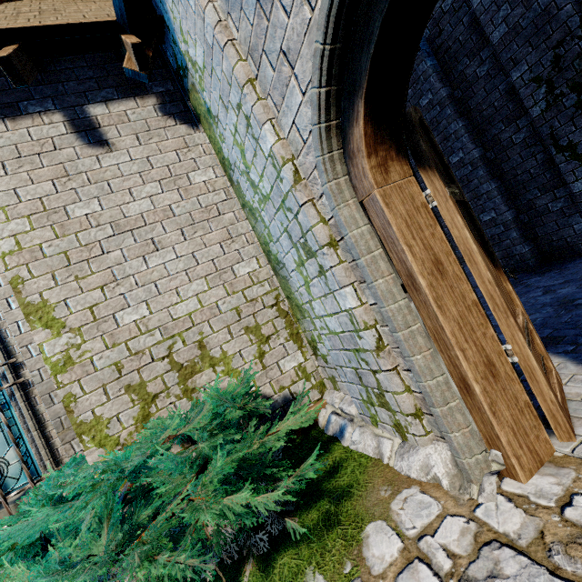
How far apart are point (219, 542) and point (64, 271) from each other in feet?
11.3

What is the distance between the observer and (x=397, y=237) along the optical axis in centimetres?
186

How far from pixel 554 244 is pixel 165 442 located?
7.55m

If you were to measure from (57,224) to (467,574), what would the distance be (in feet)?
16.2

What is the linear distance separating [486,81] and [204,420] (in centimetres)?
770

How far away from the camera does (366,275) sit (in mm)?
1958

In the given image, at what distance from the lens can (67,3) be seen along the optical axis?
16.6 feet

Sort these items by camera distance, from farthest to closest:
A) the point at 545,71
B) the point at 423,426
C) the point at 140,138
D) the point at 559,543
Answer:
the point at 545,71 > the point at 140,138 > the point at 423,426 > the point at 559,543

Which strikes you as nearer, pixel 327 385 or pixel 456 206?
pixel 456 206

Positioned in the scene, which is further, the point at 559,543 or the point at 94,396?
the point at 94,396

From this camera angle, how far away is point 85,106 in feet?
13.1

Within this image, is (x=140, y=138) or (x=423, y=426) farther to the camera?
(x=140, y=138)

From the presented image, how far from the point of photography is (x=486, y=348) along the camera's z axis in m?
1.89

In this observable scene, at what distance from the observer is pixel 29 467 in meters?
5.48

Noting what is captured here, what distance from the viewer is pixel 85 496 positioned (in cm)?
237

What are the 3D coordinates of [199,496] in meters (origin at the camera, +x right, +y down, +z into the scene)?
(-0.64, 1.44, 2.03)

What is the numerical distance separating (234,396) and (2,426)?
5499 millimetres

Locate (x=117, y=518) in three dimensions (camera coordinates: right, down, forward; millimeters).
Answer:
(-1384, 1819, 2324)

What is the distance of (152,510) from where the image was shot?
247 cm

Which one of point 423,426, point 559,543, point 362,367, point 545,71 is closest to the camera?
point 559,543

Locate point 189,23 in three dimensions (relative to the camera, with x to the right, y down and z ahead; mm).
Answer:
(-978, -2583, 2807)

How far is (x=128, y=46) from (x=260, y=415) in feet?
16.7

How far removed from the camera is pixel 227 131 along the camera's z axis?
3084mm
